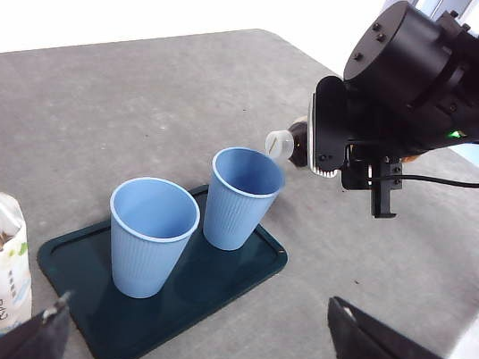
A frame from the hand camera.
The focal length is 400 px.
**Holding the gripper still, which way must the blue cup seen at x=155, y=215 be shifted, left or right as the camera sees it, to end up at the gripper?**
Right

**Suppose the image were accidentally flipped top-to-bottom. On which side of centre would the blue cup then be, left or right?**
Left

